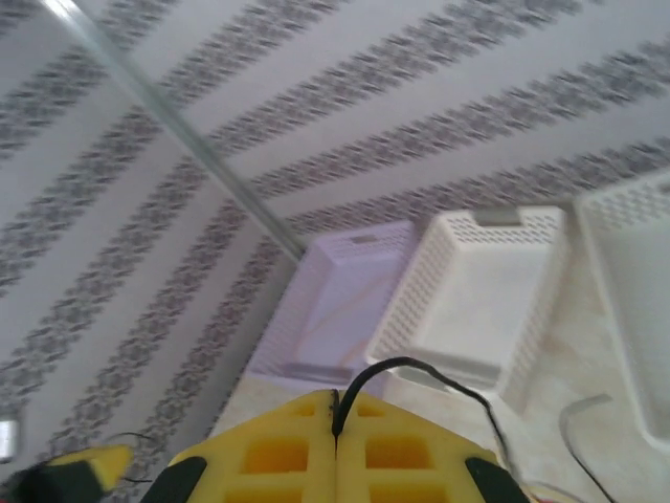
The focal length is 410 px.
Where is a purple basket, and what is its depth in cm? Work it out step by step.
Location: (319, 330)
Opposite edges: (296, 387), (377, 225)
Span in pixels = √((377 - 296)² + (387 - 225)²) = 181 px
Physical span ≈ 33.8 cm
Depth = focal length × physical span / span in pixels = 410 × 33.8 / 181 = 76.6 cm
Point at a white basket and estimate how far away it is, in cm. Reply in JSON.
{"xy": [492, 262], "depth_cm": 68.2}
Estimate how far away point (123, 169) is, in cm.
79.8
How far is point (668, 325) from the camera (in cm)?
47.2
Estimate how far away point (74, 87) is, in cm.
74.4
